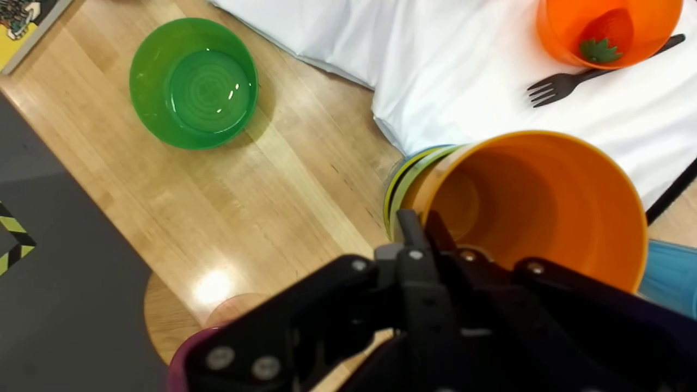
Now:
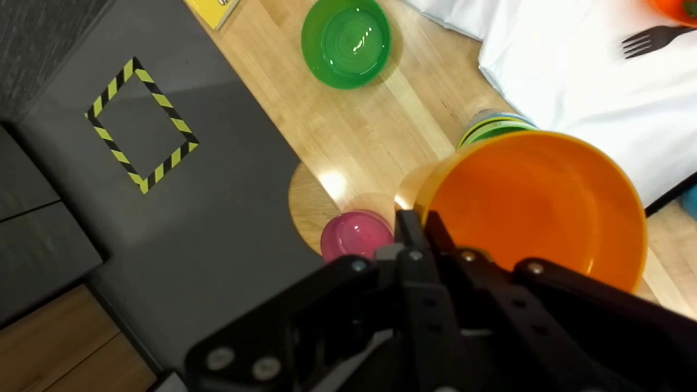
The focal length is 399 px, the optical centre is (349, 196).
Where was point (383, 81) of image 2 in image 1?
[253, 141]
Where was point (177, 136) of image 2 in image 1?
[7, 239]
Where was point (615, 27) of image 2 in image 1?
[518, 72]
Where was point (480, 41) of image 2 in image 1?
[371, 89]
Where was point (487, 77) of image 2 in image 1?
[384, 132]
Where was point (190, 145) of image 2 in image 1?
[24, 248]
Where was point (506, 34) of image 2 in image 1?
[401, 80]
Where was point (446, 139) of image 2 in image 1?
[341, 213]
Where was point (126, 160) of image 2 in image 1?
out of view
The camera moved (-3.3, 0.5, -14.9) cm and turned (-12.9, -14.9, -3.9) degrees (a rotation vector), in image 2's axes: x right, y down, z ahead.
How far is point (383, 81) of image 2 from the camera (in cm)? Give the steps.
Match in image 1: (253, 141)
Lens distortion: small
Corrected for the turn = (253, 141) rotated by (12.9, 14.9, 3.9) degrees = (364, 44)
Disparity in y = 44 - 81 = -37 px
Pixels from centre = 44 - 196 = -152 px
Depth = (focal length × move down - pixels from centre × move ahead) / disparity = (399 × 0.5 - (-152) × (-14.9)) / (-37) = (199.5 - 2264.8) / (-37) = -2065.3 / (-37) = 55.8 cm
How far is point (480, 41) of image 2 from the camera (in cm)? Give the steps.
Match in image 1: (371, 89)
Lens distortion: small
Corrected for the turn = (371, 89) rotated by (12.9, 14.9, 3.9) degrees = (499, -19)
Disparity in y = -19 - 41 = -60 px
Pixels from centre = -19 - 196 = -215 px
Depth = (focal length × move down - pixels from centre × move ahead) / disparity = (399 × 0.5 - (-215) × (-14.9)) / (-60) = (199.5 - 3203.5) / (-60) = -3004 / (-60) = 50.1 cm
